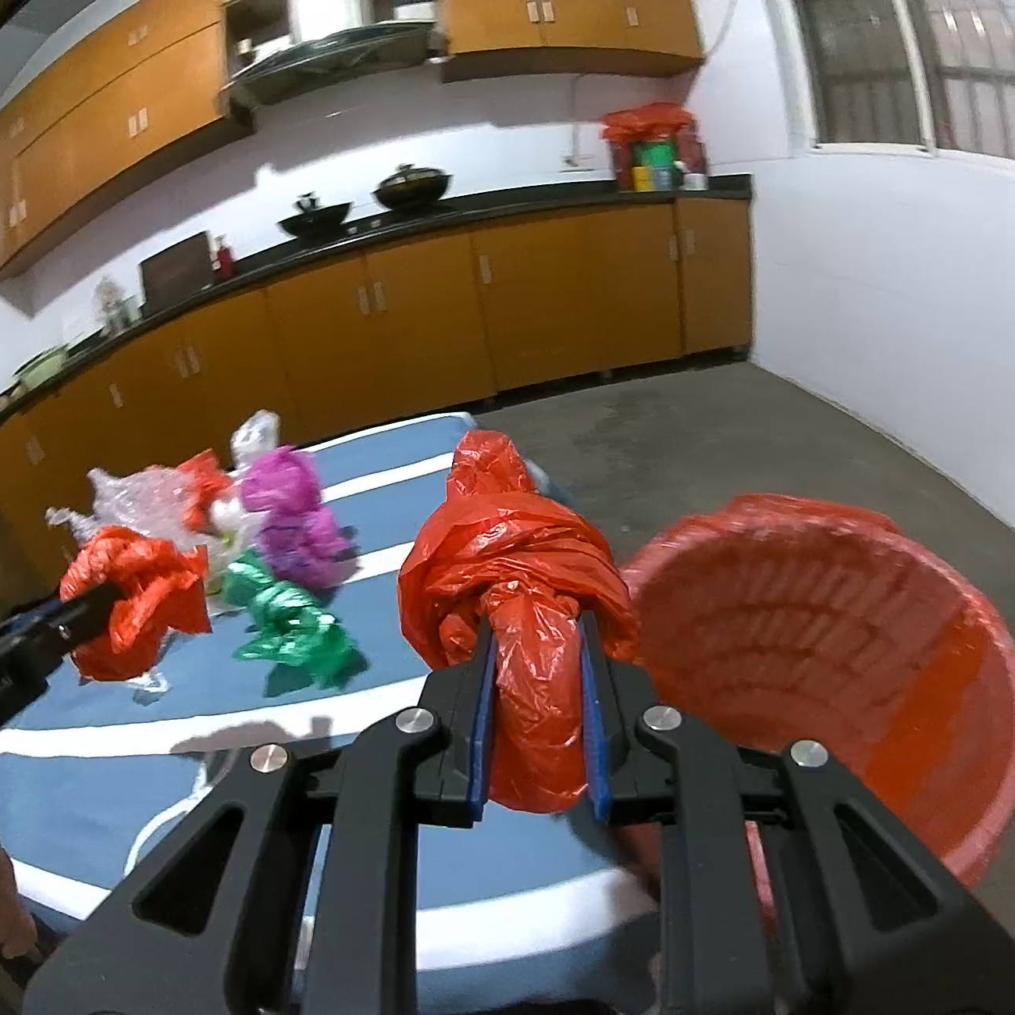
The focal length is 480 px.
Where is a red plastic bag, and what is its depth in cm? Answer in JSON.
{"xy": [502, 554], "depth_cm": 12.4}
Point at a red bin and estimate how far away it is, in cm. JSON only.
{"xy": [788, 618], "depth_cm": 33.7}
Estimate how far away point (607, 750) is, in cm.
6.9
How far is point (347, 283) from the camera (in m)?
1.41
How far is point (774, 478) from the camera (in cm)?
121.8
